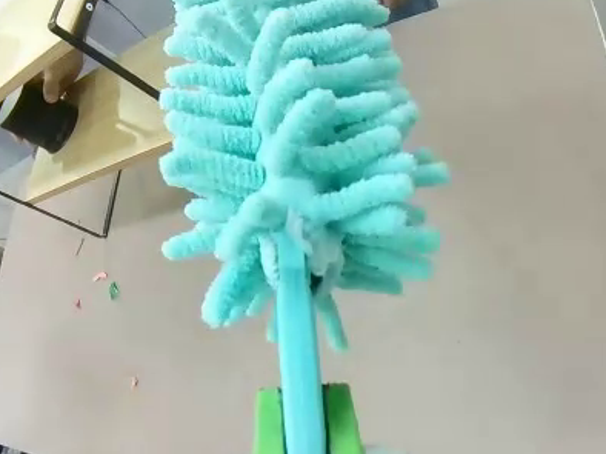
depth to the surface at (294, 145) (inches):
5.8
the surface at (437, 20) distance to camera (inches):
26.9
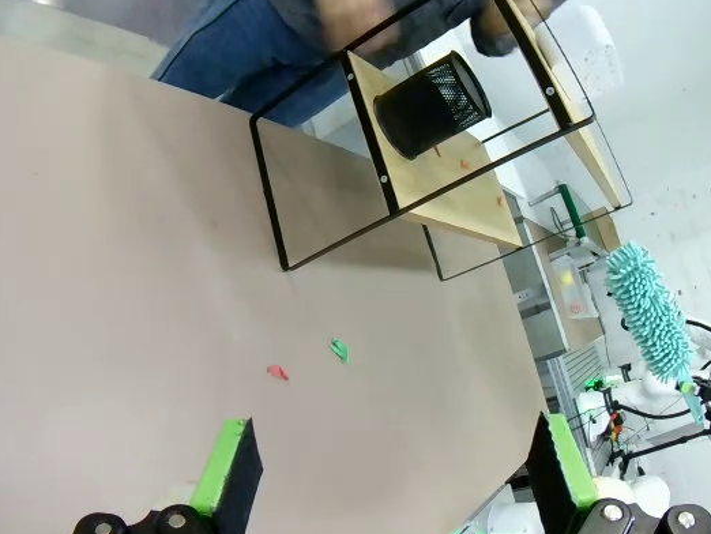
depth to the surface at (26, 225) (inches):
13.6
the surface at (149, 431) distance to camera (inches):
14.3
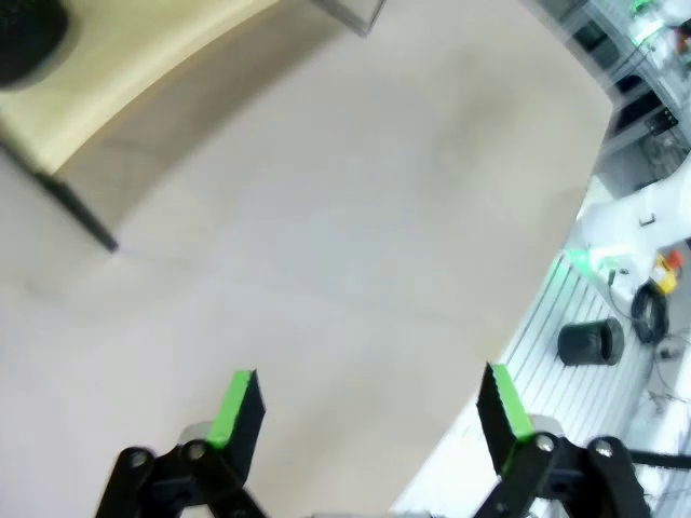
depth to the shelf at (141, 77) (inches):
7.7
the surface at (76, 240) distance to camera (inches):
12.6
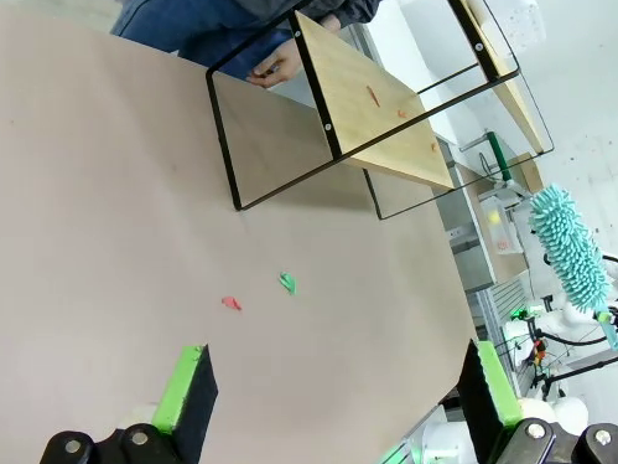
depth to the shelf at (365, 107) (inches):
23.1
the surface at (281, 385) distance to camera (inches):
20.8
